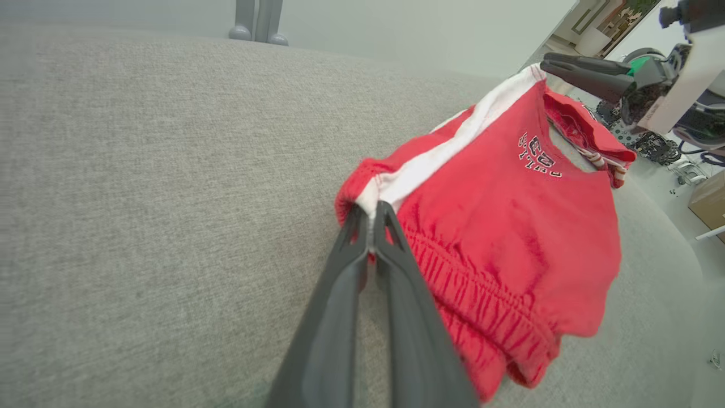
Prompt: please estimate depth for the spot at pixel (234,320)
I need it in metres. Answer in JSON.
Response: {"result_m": 0.111}

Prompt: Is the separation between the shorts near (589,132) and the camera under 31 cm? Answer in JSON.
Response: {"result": false}

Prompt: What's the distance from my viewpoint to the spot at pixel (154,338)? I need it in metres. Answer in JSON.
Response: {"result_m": 0.098}

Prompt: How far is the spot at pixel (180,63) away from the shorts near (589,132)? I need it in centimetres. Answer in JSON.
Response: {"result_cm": 50.8}

